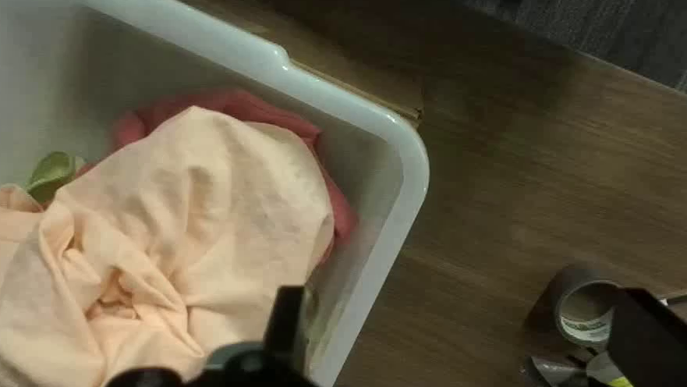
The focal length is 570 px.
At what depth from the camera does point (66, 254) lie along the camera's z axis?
31.8 cm

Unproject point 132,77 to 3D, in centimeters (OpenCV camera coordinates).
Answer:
(-14.3, -7.9, 39.9)

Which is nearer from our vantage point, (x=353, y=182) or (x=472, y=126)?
(x=353, y=182)

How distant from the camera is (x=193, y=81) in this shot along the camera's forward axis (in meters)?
0.393

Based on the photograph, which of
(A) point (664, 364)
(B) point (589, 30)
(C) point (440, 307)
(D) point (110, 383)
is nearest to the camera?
(D) point (110, 383)

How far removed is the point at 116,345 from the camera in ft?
1.019

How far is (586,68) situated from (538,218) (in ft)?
0.558

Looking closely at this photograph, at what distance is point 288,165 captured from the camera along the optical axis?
32.8cm

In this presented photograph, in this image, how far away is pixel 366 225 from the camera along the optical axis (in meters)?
0.364

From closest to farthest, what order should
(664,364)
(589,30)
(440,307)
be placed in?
(664,364)
(440,307)
(589,30)

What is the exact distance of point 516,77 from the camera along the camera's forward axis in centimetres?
61.6

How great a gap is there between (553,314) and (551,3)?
73.6cm

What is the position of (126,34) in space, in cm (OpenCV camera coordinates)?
(-14.4, -10.5, 39.0)

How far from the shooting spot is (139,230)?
32.4cm

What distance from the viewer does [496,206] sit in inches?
25.84

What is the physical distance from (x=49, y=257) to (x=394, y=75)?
422 mm

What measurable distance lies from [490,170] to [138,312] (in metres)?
0.438

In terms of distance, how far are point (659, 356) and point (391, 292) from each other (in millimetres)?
581

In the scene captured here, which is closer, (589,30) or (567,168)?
(567,168)

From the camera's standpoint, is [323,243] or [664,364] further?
[323,243]

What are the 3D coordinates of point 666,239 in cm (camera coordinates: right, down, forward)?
(36.6, 5.3, 64.0)

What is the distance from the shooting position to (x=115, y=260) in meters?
0.312

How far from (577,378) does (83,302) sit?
59.8 cm
